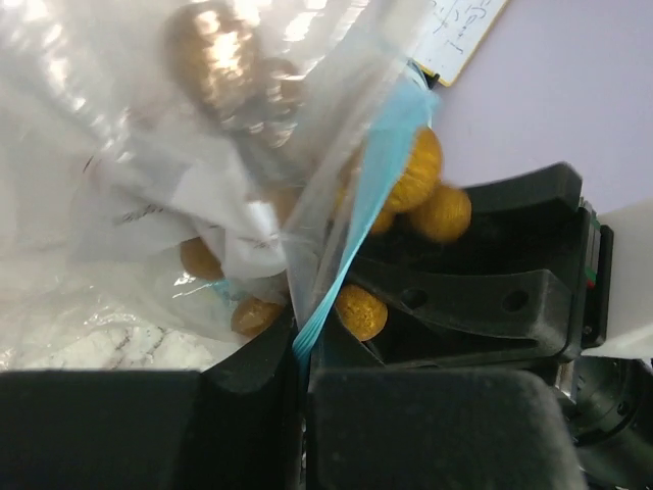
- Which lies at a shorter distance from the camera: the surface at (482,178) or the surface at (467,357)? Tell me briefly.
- The surface at (467,357), by the look of it.
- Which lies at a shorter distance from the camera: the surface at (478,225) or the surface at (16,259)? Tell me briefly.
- The surface at (478,225), by the look of it.
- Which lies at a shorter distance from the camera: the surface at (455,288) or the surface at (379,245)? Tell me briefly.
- The surface at (455,288), by the look of it.
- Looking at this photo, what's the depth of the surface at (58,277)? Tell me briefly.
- Approximately 0.305 metres.
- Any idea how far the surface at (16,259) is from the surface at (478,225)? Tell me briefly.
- About 0.310 metres apart.
